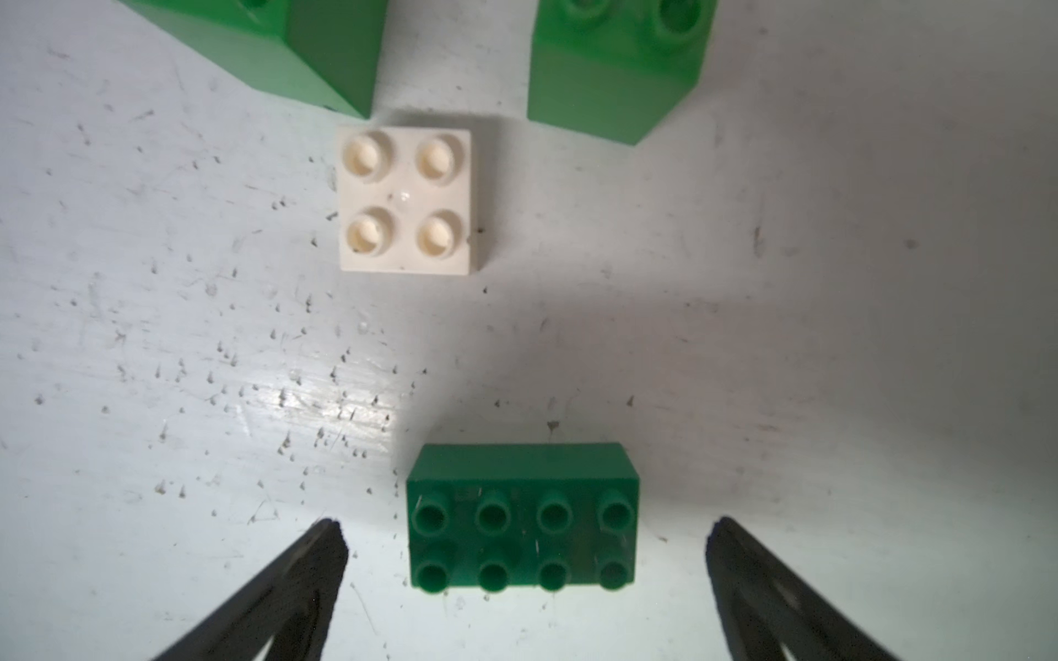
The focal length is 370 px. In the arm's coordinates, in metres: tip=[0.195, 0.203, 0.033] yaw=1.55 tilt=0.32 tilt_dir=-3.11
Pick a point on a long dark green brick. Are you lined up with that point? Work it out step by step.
Long dark green brick: at (523, 518)
Going straight down, the gripper lands at: (528, 525)
Error right in the image ≈ -0.002 m
Error up in the image ≈ 0.001 m
Image right, in the arm's axes = (cos(yaw), sin(yaw)) = (cos(1.55), sin(1.55)) = (0.021, 1.000)
Image up, in the arm's axes = (-sin(yaw), cos(yaw)) = (-1.000, 0.021)
Move = error right × image right + error up × image up = -0.002 × (0.021, 1.000) + 0.001 × (-1.000, 0.021) = (-0.001, -0.002) m
Goal = tip + move = (0.195, 0.203) + (-0.001, -0.002) = (0.194, 0.201) m
Length of the move = √((-0.001)² + (-0.002)²) = 0.002 m
Lined up (within 0.02 m)? 0.002 < 0.02, so yes
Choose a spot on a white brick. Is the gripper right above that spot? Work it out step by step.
White brick: at (407, 200)
Going straight down, the gripper lands at: (528, 525)
Error right in the image ≈ -0.030 m
Error up in the image ≈ 0.078 m
Image right, in the arm's axes = (cos(yaw), sin(yaw)) = (cos(1.55), sin(1.55)) = (0.021, 1.000)
Image up, in the arm's axes = (-sin(yaw), cos(yaw)) = (-1.000, 0.021)
Move = error right × image right + error up × image up = -0.030 × (0.021, 1.000) + 0.078 × (-1.000, 0.021) = (-0.079, -0.028) m
Goal = tip + move = (0.195, 0.203) + (-0.079, -0.028) = (0.116, 0.175) m
Length of the move = √((-0.079)² + (-0.028)²) = 0.084 m
Lined up (within 0.02 m)? 0.084 ≥ 0.02, so no
